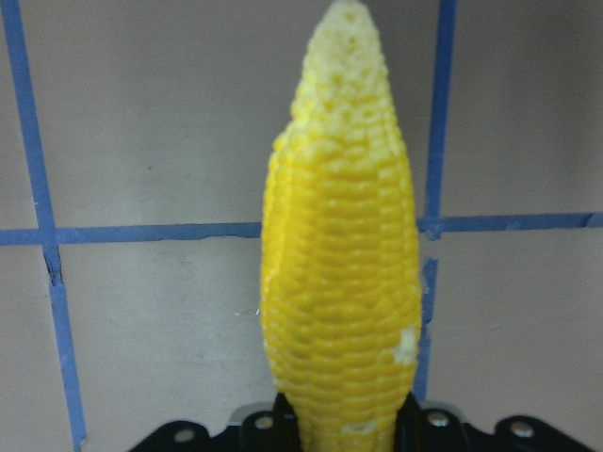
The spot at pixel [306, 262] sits 10.9 centimeters from the camera.
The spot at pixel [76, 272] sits 28.9 centimeters from the camera.
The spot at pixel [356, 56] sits 10.4 centimeters from the camera.
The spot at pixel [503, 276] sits 31.2 centimeters from the camera.
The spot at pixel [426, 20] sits 26.5 centimeters from the camera.
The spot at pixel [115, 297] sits 29.5 centimeters from the camera.
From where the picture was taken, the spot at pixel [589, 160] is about 29.5 centimeters away.
